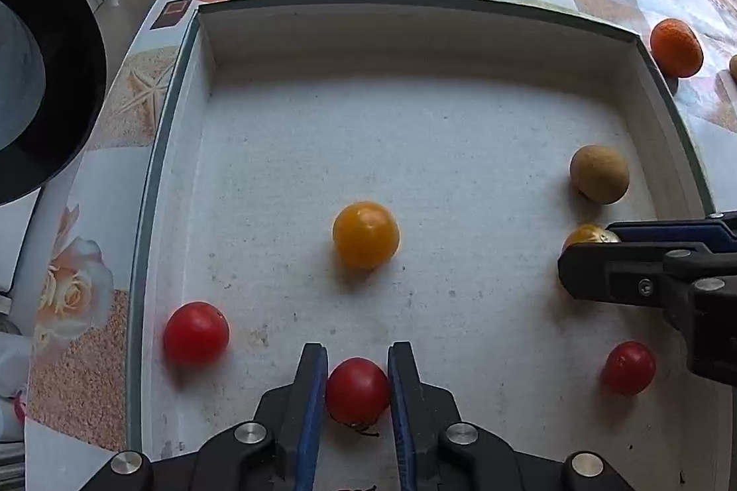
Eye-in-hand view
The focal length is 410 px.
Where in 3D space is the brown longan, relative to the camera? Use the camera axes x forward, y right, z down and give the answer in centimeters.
(13.5, 9.1, -2.9)
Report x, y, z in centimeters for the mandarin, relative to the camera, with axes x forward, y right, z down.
(16.4, 18.8, -11.9)
